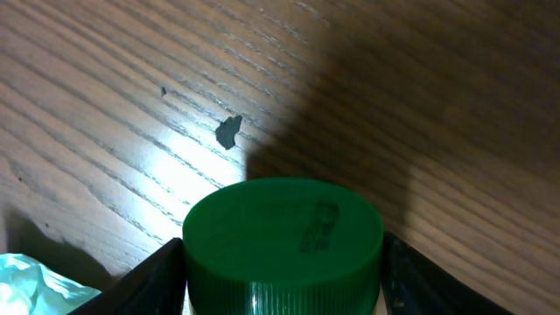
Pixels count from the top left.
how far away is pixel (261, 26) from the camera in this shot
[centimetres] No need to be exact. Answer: 11 cm.
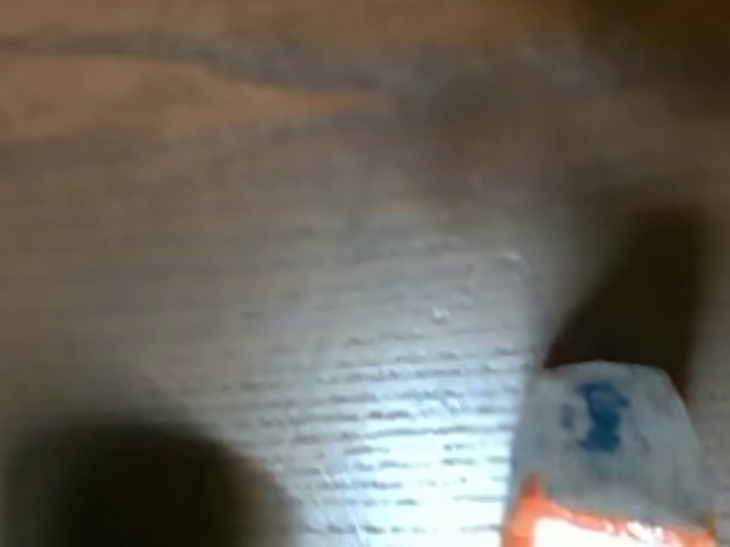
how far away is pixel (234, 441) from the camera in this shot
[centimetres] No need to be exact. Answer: 17 cm.
